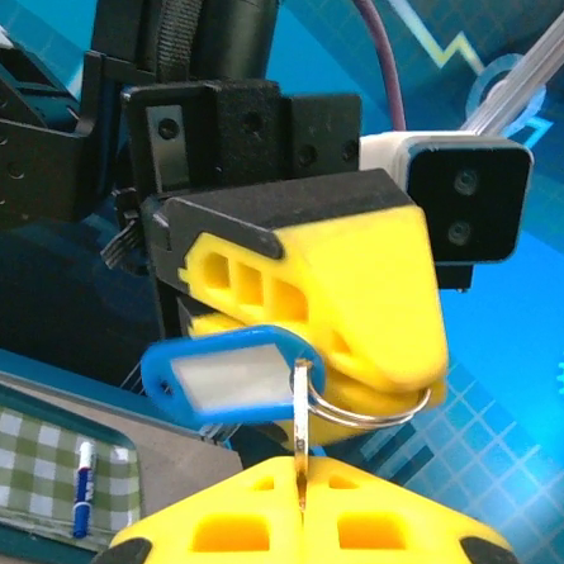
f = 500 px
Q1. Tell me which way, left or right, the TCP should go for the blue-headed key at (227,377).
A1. left

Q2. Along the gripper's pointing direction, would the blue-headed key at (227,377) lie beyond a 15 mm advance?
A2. yes

